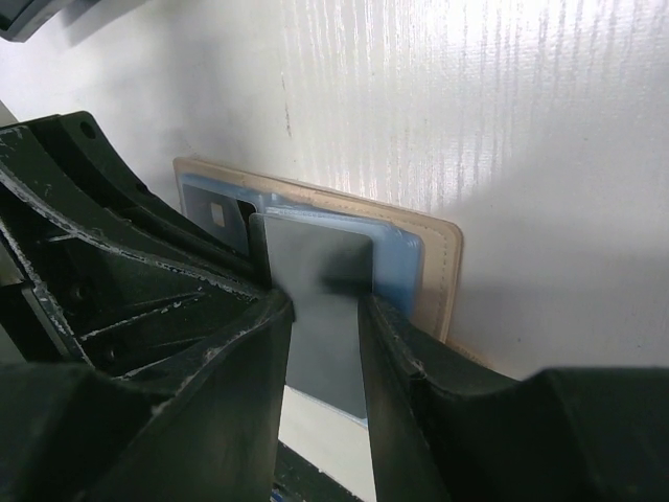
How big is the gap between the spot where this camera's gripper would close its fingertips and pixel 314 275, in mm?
17

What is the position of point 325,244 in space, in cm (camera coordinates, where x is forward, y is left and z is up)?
(15.5, 0.2, 0.1)

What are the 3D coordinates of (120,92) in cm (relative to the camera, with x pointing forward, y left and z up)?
(24.1, 12.5, 9.2)

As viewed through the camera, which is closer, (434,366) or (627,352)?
(434,366)

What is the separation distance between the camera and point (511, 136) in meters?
0.105

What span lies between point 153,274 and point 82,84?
19.2cm

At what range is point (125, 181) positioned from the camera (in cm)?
17.1

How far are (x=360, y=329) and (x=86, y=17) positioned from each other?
0.794ft

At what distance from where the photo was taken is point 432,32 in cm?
11.0

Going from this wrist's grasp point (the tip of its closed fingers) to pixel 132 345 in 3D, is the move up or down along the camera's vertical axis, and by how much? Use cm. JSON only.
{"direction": "down", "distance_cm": 2.1}

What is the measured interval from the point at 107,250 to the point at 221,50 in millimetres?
93

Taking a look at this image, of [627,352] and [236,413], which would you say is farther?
[627,352]

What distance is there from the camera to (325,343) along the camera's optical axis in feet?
0.572

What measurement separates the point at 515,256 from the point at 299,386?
0.123m

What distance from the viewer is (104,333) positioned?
16.0 centimetres

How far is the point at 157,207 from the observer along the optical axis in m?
0.173

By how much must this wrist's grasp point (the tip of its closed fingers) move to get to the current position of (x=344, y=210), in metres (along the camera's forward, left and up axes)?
(0.001, -0.007, 0.032)

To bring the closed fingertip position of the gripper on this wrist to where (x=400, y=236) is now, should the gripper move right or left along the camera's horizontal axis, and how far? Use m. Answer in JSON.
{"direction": "right", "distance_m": 0.025}

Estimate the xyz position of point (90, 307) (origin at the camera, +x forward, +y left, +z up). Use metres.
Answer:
(0.160, 0.095, -0.024)

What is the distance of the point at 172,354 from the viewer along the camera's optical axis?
16.6cm

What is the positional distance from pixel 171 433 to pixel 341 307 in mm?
116

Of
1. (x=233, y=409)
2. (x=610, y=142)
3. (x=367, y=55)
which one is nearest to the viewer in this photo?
(x=233, y=409)

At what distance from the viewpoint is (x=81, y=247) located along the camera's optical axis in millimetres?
155

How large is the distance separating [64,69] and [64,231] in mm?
201

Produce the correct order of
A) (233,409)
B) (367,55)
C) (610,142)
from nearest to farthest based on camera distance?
1. (233,409)
2. (610,142)
3. (367,55)

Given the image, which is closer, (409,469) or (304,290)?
(409,469)

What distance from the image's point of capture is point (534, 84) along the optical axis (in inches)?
3.85
